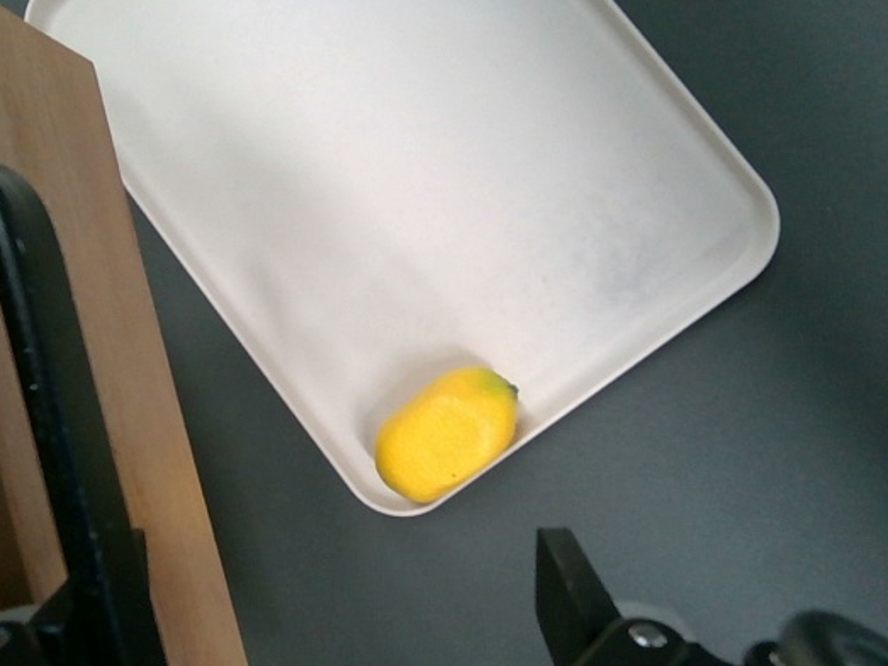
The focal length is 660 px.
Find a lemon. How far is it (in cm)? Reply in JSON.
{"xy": [459, 423], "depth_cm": 32.7}
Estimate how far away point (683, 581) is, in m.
0.355
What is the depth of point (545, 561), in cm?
12.9
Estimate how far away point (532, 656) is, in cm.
37.3
